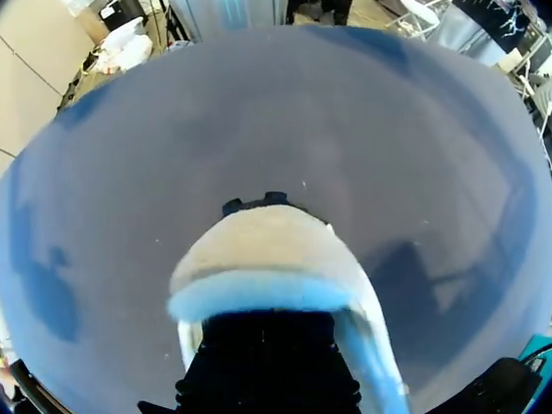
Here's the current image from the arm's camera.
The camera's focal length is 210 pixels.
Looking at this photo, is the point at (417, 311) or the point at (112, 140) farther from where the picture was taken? The point at (112, 140).
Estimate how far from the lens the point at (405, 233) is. 15.7 cm.
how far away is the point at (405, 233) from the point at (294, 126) 13.5 cm.
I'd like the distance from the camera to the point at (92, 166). 17.6 cm.
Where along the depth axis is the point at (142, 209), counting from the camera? 16.5 cm.
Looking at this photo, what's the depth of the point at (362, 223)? 16.0 cm.
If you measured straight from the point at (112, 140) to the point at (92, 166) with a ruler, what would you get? 4.1 cm.
